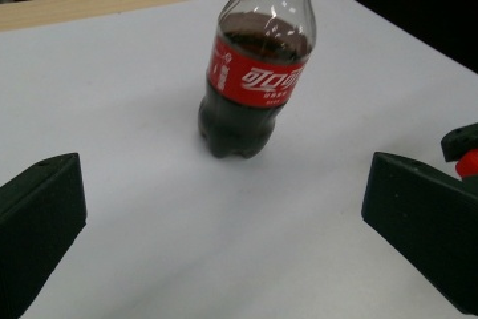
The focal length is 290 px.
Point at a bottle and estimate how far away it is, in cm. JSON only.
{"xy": [266, 29], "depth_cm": 16.0}
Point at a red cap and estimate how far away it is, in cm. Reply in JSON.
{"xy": [470, 165], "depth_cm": 17.7}
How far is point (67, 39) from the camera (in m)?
0.304
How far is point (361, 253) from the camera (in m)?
0.209
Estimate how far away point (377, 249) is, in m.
0.212
